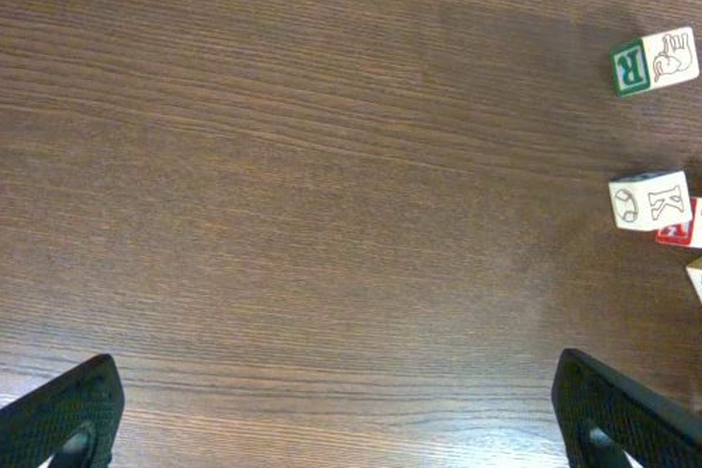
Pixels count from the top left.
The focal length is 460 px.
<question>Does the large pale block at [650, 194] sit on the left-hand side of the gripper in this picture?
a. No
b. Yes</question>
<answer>a</answer>
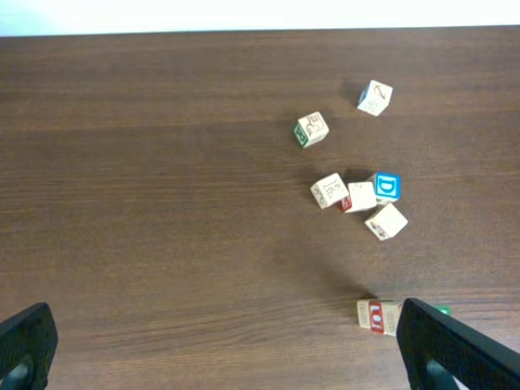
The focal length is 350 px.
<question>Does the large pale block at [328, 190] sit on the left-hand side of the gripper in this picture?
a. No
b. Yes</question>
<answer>a</answer>
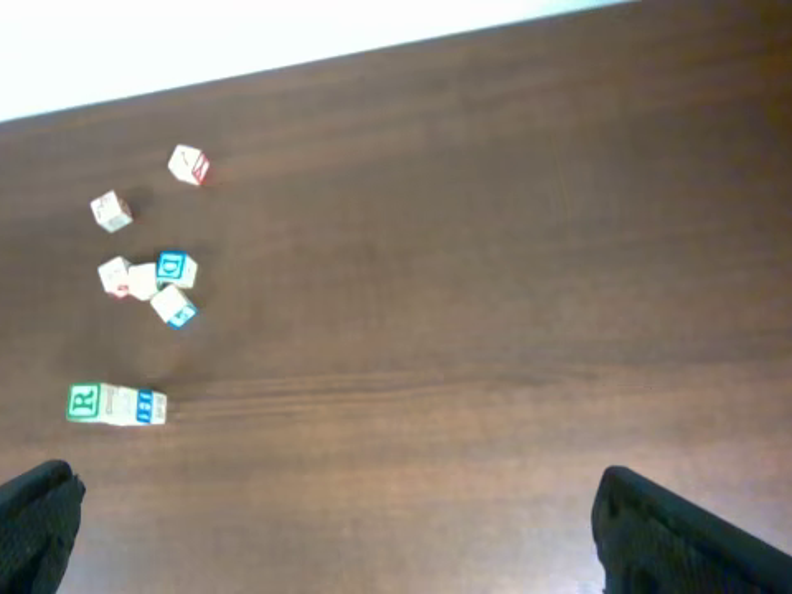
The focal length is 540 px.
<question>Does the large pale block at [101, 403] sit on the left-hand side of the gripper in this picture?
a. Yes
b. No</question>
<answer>a</answer>
